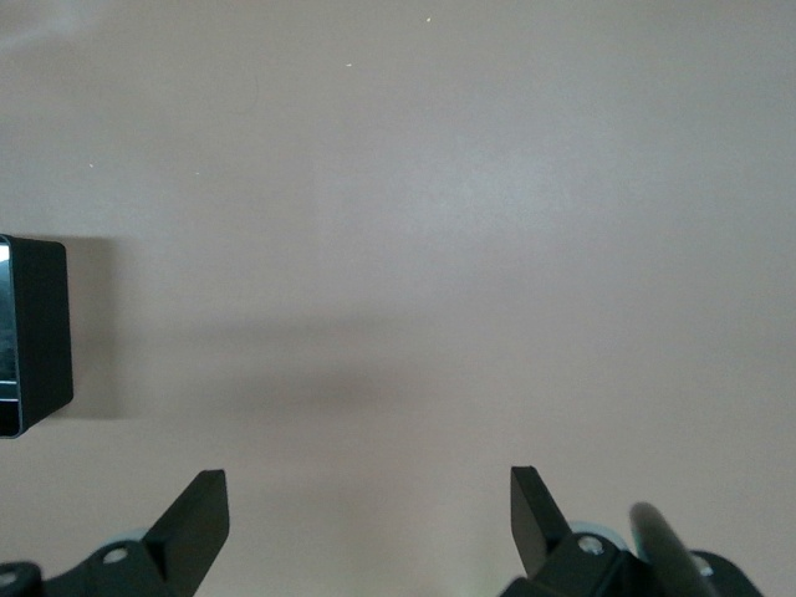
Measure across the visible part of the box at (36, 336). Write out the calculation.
Real span ~ 22.4 cm
Edges: (36, 240), (36, 423)
Span in pixels = 423 - 240 = 183 px
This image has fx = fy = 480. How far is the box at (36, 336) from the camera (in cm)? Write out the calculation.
Distance from the camera = focal length * real span / span in pixels = 480 * 22.4 / 183 = 58.8 cm
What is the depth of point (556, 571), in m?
0.099
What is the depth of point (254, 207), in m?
0.635
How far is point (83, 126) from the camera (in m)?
0.626
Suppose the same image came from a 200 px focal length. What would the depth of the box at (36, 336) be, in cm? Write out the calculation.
Distance from the camera = focal length * real span / span in pixels = 200 * 22.4 / 183 = 24.5 cm
